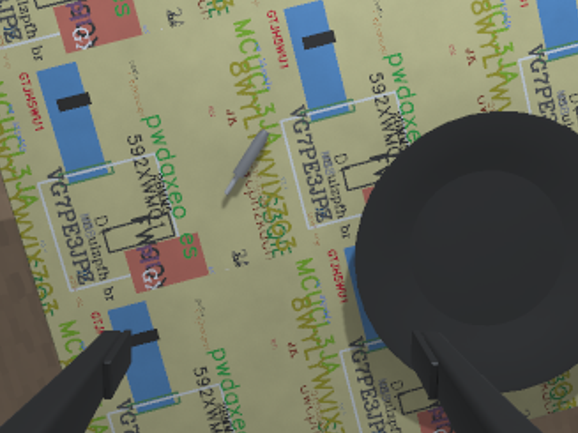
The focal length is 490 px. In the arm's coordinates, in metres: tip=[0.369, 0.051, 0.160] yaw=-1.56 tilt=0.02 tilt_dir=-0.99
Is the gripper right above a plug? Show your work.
Plug: at (248, 158)
Where the gripper would land: (268, 191)
Offset right in the image: about -0.017 m
Offset up in the image: about 0.027 m
Image right, in the arm's axes = (cos(yaw), sin(yaw)) = (cos(-1.56), sin(-1.56)) = (0.011, -1.000)
Image up, in the arm's axes = (-sin(yaw), cos(yaw)) = (1.000, 0.011)
Move = offset right * image right + offset up * image up = -0.017 * (0.011, -1.000) + 0.027 * (1.000, 0.011) = (0.027, 0.017) m
New position = tip + move = (0.369, 0.051) + (0.027, 0.017) = (0.396, 0.068) m
Length of the move = sqrt(0.027^2 + 0.017^2) = 0.032 m
Lined up (within 0.02 m)? 0.032 >= 0.02, so no
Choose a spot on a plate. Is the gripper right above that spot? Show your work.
Plate: at (499, 246)
Where the gripper would land: (268, 191)
Offset right in the image: about 0.190 m
Offset up in the image: about -0.043 m
Image right, in the arm's axes = (cos(yaw), sin(yaw)) = (cos(-1.56), sin(-1.56)) = (0.011, -1.000)
Image up, in the arm's axes = (-sin(yaw), cos(yaw)) = (1.000, 0.011)
Move = offset right * image right + offset up * image up = 0.190 * (0.011, -1.000) + (-0.043) * (1.000, 0.011) = (-0.041, -0.190) m
New position = tip + move = (0.369, 0.051) + (-0.041, -0.190) = (0.328, -0.139) m
Length of the move = sqrt((-0.041)^2 + (-0.190)^2) = 0.194 m
Lined up (within 0.02 m)? 0.194 >= 0.02, so no
